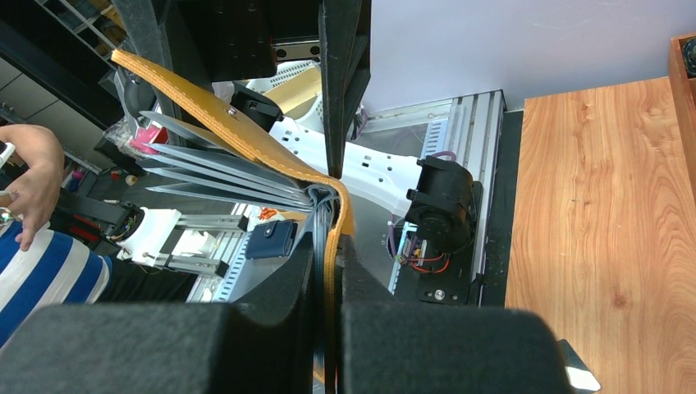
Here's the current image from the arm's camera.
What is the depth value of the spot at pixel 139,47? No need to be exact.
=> 0.15 m.
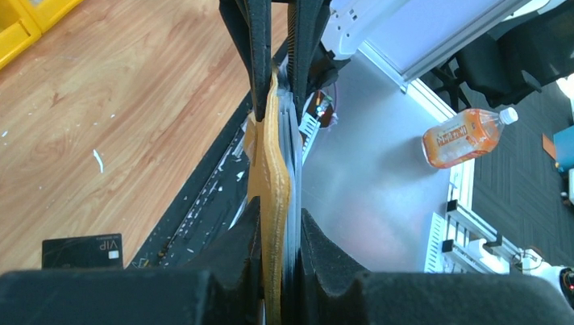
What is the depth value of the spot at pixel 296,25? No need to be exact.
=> 0.14 m.
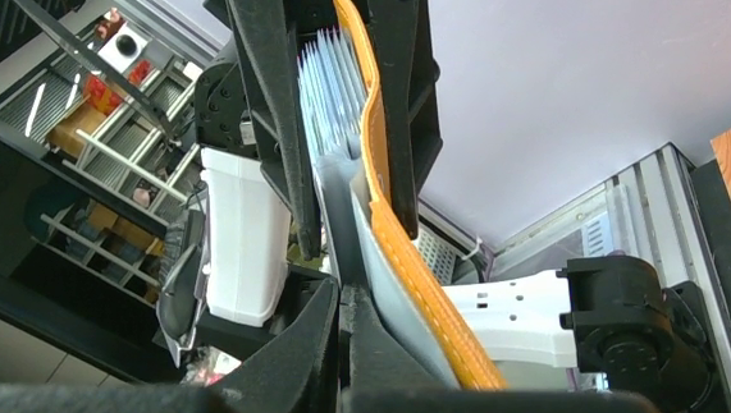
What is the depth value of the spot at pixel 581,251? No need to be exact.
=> 0.67 m.
